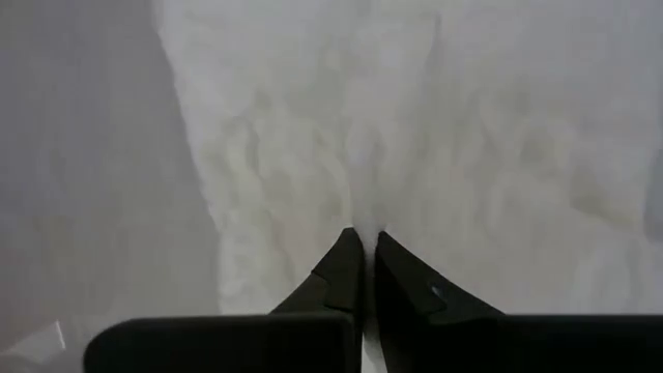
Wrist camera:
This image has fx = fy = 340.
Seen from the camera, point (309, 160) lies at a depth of 18.3 centimetres.
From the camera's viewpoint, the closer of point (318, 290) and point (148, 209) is point (318, 290).
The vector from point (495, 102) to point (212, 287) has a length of 19.7 centimetres.
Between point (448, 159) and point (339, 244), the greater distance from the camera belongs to point (448, 159).
